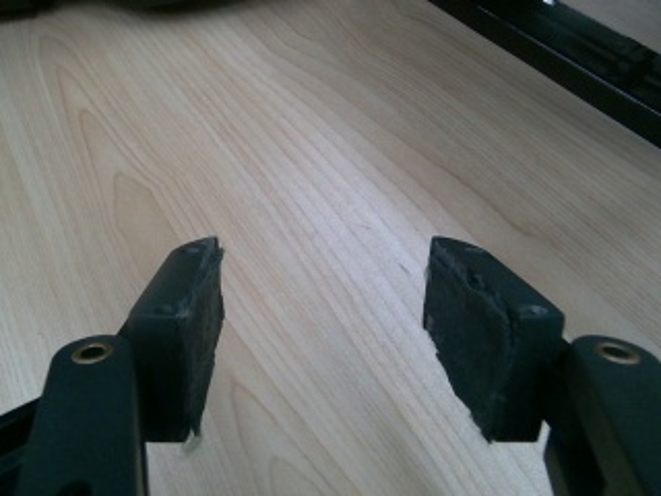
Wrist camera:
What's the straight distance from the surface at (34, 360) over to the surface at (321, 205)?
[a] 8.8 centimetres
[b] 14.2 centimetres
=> [b] 14.2 centimetres
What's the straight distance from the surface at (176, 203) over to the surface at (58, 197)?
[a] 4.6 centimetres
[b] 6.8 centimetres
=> [b] 6.8 centimetres
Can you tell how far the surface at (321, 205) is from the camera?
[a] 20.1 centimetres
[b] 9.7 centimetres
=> [a] 20.1 centimetres
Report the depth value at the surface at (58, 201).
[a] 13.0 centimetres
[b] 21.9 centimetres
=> [b] 21.9 centimetres
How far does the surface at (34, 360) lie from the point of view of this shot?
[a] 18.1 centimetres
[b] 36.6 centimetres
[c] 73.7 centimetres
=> [a] 18.1 centimetres
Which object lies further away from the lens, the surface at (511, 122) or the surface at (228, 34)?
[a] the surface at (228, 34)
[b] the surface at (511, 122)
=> [a] the surface at (228, 34)
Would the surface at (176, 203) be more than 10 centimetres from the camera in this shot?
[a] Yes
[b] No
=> [a] Yes
